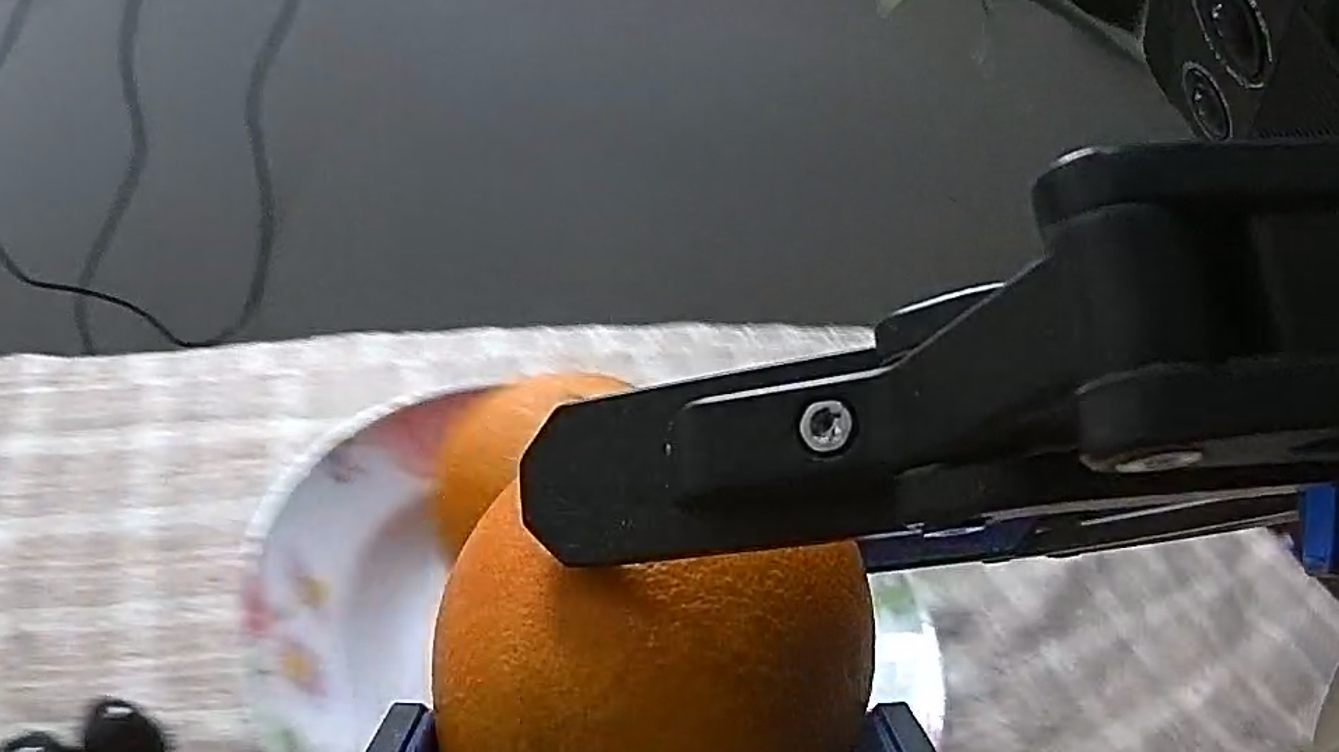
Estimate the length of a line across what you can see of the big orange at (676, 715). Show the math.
Real span: about 5.5 cm
Endpoints: (433, 674), (855, 745)
Span in the image = sqrt((855 - 433)^2 + (745 - 674)^2) = 428 px
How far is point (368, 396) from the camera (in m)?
0.301
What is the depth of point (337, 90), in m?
0.493
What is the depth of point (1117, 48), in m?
0.709
